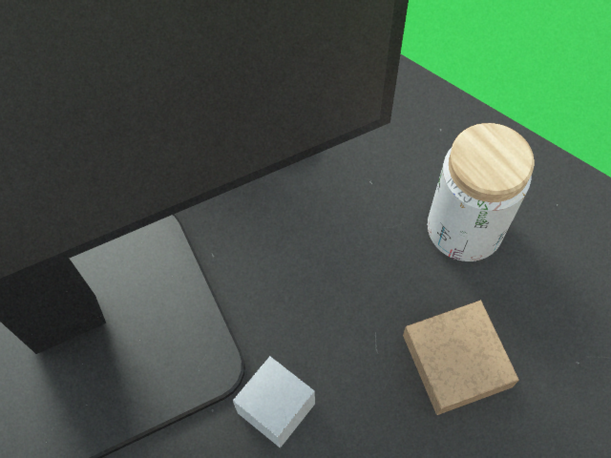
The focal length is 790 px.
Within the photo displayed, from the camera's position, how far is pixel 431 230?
618mm

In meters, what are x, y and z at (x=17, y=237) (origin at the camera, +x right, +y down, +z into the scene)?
(-0.156, 0.004, 0.429)

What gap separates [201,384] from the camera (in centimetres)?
57.6

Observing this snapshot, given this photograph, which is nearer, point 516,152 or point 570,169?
point 516,152

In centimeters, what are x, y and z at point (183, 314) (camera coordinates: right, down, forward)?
(-9.2, 6.5, 59.9)

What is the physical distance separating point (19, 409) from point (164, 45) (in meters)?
0.33

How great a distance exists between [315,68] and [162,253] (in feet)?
0.84

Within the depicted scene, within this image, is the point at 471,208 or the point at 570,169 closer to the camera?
the point at 471,208

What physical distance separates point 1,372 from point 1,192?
0.785 ft

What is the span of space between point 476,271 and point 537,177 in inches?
4.05

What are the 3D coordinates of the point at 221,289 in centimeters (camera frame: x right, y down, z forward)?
(-6.6, 4.8, 61.8)

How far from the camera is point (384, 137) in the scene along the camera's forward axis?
0.68 metres

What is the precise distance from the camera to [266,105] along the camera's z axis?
43.0cm

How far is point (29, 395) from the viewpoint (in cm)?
57.4

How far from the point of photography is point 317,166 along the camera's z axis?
66.5cm

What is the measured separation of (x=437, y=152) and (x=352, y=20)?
0.939ft

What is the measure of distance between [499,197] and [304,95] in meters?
0.17

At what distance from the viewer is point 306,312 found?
60.9cm

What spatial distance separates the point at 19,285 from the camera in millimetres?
493

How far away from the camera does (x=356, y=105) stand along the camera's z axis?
1.553 feet
